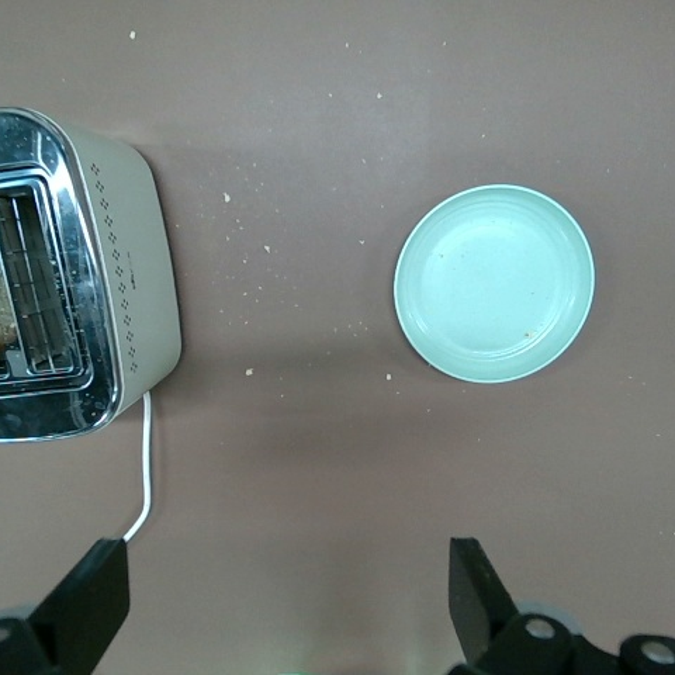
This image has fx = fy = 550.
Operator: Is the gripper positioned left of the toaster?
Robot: No.
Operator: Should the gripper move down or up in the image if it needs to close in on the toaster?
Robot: Up.
